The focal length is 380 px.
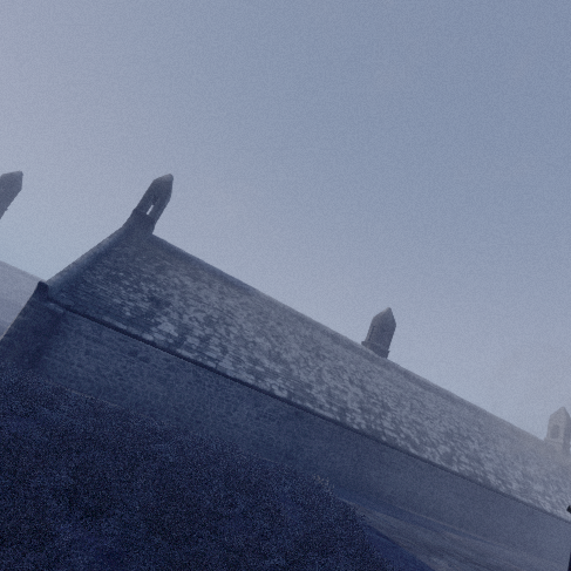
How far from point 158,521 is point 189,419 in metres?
13.6

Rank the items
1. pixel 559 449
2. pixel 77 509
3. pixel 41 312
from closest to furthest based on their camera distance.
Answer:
1. pixel 77 509
2. pixel 41 312
3. pixel 559 449

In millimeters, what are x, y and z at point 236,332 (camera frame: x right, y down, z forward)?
(-2629, 2667, 20864)

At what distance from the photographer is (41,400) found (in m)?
8.88

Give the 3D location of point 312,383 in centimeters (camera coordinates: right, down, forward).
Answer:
(158, 562, 2087)

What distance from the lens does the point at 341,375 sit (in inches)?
919

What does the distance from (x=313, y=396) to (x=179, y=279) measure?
999cm

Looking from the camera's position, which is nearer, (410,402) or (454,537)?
(454,537)

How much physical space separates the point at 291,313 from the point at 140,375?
12.0m

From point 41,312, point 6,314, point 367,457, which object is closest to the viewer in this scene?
point 41,312

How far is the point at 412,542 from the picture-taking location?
11204 mm

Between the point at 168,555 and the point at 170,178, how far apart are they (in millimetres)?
24001

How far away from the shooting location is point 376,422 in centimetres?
2125

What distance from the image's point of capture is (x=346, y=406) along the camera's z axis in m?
20.9

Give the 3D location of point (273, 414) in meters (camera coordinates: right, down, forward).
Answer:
(-0.52, 6.46, 18.48)

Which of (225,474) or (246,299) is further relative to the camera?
(246,299)

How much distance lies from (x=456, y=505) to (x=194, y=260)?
2214cm

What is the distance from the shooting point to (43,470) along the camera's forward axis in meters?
4.69

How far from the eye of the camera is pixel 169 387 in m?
17.0

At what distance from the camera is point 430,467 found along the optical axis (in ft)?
69.6

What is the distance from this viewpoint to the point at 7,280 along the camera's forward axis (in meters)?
72.6

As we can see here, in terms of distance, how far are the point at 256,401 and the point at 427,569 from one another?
10.9 metres

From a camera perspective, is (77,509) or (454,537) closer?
(77,509)
